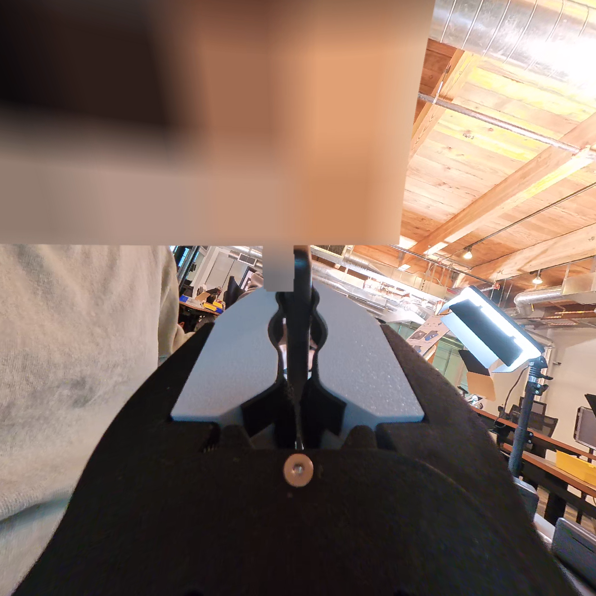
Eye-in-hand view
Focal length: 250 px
Of the point at (188, 422) and the point at (441, 178), the camera is closer to the point at (188, 422).
Between the point at (93, 425) and the point at (150, 260), the one lying at greater depth is the point at (150, 260).
Comparing how far the point at (566, 6) and the point at (54, 454) are from the camera, the farther is the point at (566, 6).
A string stretched from the point at (188, 422) to the point at (150, 260) would measure 28 cm.
The z-distance from the camera to the point at (88, 340) is 19 cm.
